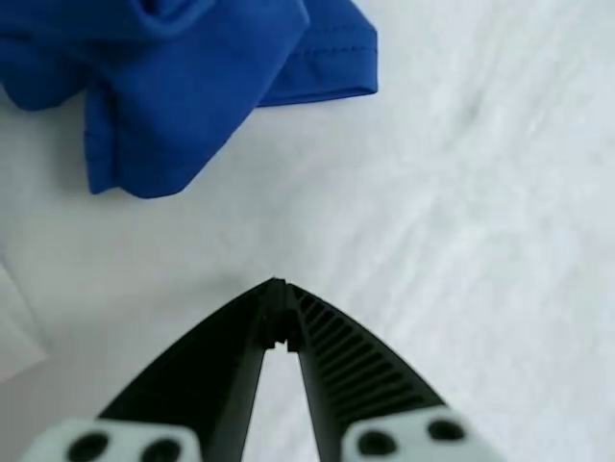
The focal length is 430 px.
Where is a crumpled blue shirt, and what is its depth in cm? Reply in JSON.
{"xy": [184, 67], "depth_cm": 9.2}
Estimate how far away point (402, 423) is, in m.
0.076
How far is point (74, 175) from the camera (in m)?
0.135
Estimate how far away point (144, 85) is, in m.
0.089
